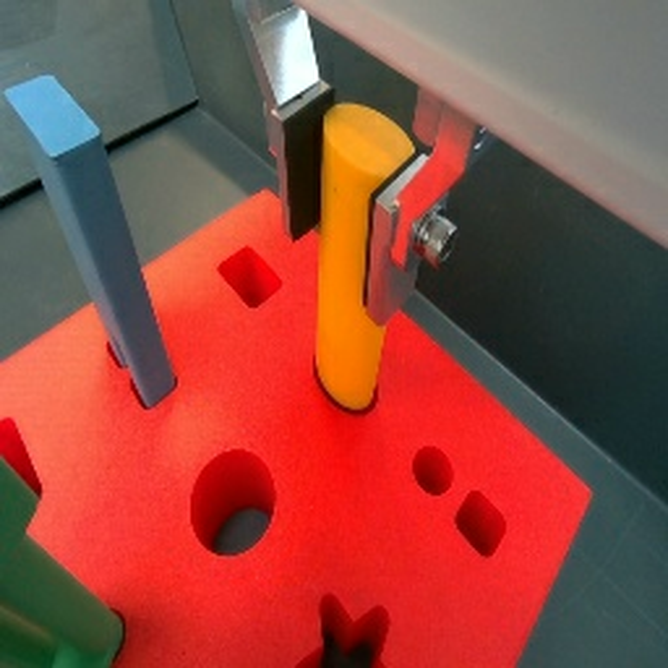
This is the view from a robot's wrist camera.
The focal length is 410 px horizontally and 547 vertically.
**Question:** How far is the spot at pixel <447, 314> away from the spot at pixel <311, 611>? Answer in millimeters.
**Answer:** About 192 millimeters, straight-line.

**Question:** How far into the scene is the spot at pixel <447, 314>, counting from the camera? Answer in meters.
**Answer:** The camera is 0.295 meters from the spot at pixel <447, 314>.

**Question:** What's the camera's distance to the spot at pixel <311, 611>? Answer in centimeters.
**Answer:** Depth: 15.2 centimeters.

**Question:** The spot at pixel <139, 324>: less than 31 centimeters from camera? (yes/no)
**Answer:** yes

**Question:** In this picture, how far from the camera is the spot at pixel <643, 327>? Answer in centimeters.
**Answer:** The camera is 21.8 centimeters from the spot at pixel <643, 327>.

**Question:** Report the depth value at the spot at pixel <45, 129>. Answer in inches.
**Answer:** 4.8 inches or so.

